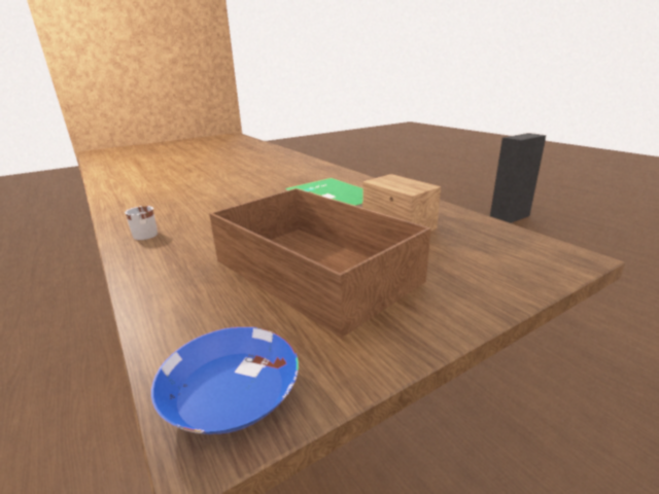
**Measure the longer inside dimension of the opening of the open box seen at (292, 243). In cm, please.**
26.0

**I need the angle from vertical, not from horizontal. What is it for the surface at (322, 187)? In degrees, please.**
90

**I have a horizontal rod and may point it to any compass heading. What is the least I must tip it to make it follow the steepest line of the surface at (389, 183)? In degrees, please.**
1

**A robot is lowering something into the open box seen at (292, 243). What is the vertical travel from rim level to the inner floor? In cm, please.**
7.5

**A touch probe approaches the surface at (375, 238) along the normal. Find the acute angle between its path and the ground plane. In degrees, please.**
0

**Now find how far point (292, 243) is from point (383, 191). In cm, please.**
17.7

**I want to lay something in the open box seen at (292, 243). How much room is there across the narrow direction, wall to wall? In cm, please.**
15.7

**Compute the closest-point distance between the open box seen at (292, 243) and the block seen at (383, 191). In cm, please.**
9.6

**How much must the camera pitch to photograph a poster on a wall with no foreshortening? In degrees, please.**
26

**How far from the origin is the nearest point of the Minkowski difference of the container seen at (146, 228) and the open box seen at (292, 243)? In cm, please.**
17.1

